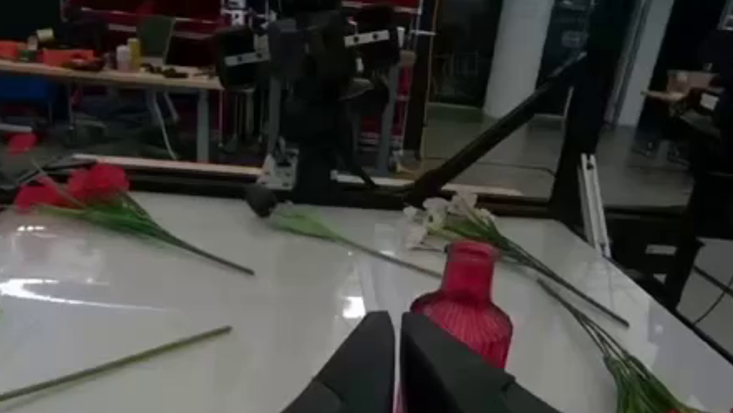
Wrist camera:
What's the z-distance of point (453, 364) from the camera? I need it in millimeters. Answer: Approximately 80 millimeters.
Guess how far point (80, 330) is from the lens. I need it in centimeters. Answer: Approximately 39.8 centimeters.
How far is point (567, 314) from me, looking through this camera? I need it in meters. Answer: Approximately 0.513 meters.
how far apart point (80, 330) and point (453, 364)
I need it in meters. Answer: Approximately 0.401 meters.
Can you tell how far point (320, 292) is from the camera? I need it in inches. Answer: Approximately 19.8 inches.
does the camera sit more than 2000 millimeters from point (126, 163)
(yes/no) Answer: No.
